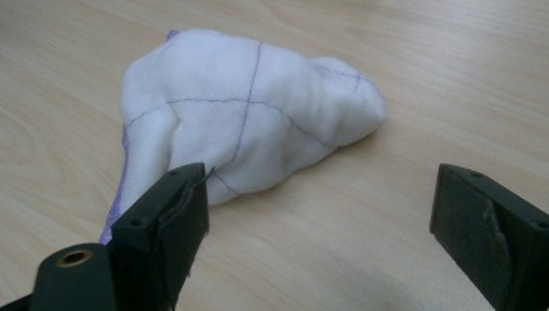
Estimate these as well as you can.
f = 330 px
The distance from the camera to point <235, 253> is 5.9 inches.
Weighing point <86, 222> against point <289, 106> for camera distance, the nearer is point <289, 106>.
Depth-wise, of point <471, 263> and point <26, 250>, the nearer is point <471, 263>.
